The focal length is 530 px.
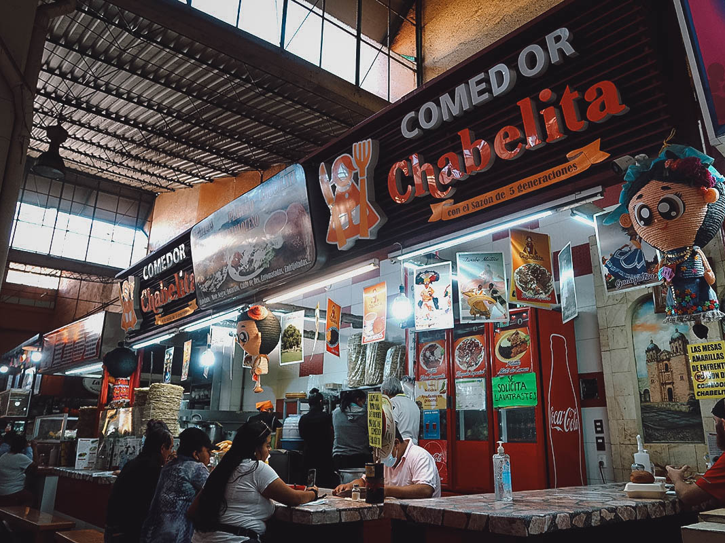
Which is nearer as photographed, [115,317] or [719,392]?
[719,392]

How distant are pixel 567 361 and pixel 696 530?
150 inches

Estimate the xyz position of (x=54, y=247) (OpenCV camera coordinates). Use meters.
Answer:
(-10.41, -0.82, 18.38)

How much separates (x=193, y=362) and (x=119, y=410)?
10.3 ft

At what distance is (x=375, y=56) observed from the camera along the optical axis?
10.6 m

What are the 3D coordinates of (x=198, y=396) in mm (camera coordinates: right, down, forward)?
(-3612, 2756, 11891)

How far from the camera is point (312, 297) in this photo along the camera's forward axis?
33.6ft

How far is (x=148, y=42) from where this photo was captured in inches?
321

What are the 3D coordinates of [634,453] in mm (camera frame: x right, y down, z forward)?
(2412, 1615, 4634)

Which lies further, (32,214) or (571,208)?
(32,214)

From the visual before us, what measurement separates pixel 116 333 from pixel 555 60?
33.6 ft

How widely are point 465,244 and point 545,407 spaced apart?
2.69 m

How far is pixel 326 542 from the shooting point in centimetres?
359

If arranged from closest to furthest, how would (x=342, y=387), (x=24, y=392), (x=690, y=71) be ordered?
1. (x=690, y=71)
2. (x=342, y=387)
3. (x=24, y=392)

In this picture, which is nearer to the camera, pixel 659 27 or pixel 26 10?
pixel 659 27

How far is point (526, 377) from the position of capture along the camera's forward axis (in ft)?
18.6

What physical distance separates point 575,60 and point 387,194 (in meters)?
1.98

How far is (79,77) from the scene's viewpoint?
9.71 meters

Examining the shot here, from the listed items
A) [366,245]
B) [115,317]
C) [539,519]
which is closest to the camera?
[539,519]

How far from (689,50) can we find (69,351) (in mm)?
13241

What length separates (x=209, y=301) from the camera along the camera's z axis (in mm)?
7567

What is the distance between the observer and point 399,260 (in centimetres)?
490

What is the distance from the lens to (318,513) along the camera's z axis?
3.25 metres
